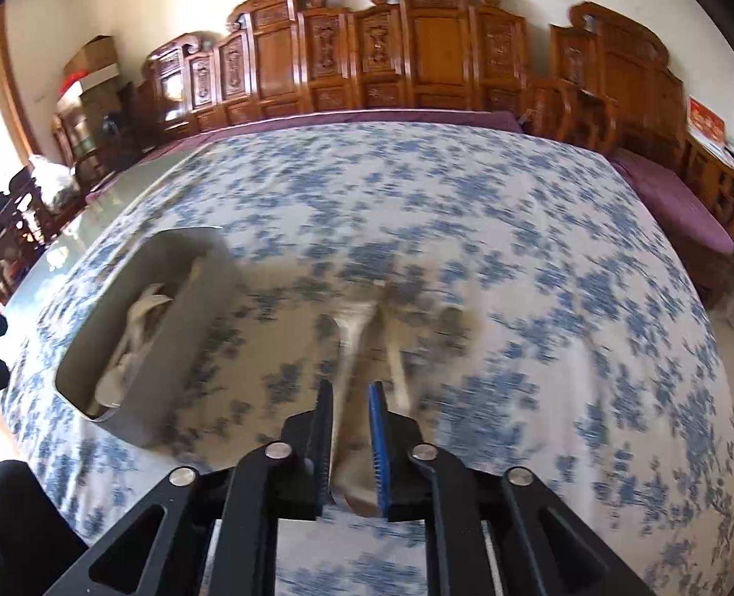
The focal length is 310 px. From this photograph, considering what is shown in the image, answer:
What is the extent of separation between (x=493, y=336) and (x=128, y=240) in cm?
53.2

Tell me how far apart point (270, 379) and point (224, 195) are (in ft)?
1.15

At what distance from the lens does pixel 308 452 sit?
76 millimetres

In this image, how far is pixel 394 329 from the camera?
0.24 m

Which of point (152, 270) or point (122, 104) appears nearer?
point (152, 270)

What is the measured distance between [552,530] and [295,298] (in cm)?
25.2

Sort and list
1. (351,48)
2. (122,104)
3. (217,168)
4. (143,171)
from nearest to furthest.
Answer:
1. (217,168)
2. (143,171)
3. (351,48)
4. (122,104)

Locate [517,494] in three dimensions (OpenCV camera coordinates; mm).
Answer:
(38, 47, 59)

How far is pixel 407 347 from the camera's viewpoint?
0.23 meters

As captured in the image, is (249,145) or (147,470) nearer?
(147,470)

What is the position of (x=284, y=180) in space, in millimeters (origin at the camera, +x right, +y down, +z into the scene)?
(-123, -180, 438)

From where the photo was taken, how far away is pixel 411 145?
0.49 metres

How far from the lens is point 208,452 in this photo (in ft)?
0.59

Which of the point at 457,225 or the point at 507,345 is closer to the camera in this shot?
the point at 507,345

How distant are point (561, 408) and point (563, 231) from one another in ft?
0.73

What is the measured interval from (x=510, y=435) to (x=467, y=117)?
3.585 feet

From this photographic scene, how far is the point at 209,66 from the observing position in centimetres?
111.5

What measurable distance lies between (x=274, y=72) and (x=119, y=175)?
0.93 meters

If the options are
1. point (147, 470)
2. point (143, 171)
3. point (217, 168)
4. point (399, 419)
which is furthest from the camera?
point (143, 171)

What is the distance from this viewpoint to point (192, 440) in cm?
18.5

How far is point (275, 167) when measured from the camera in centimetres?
48.1

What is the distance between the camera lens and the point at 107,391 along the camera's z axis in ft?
0.59

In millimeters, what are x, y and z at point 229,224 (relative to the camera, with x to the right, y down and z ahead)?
(-178, -99, 372)
